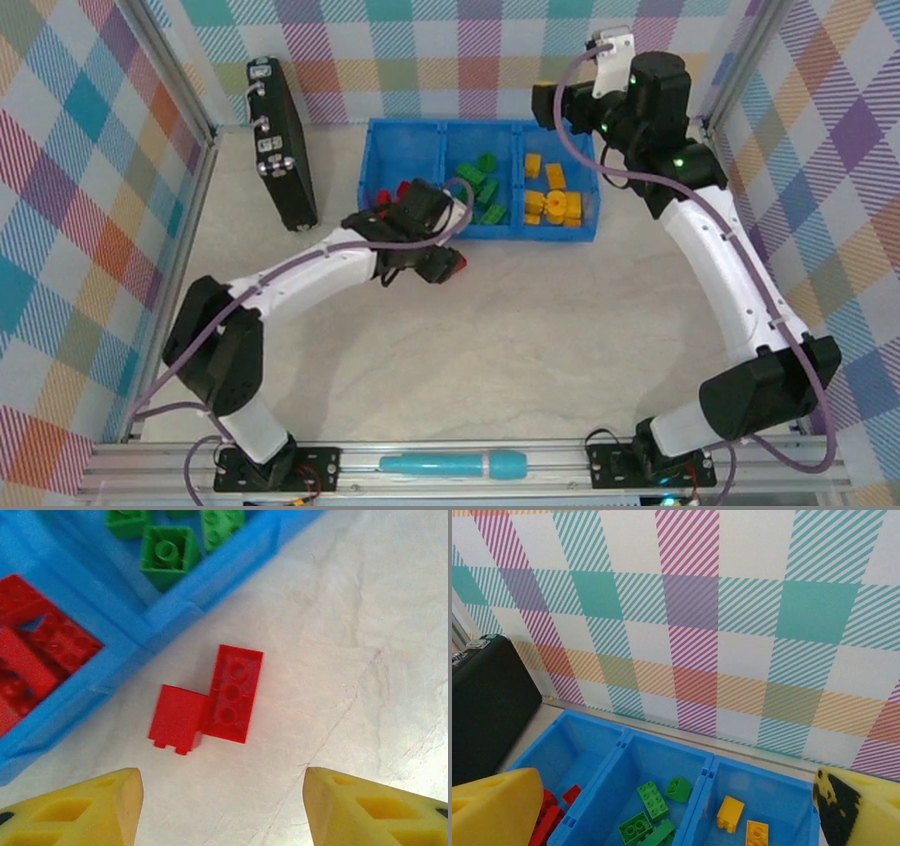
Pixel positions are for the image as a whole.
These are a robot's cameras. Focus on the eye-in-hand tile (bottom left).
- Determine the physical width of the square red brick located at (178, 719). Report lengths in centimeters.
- 3.3 cm
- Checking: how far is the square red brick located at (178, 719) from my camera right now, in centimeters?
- 18.3 cm
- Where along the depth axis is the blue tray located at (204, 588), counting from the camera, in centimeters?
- 16.7 cm
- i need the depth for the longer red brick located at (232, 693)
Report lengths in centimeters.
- 18.9 cm
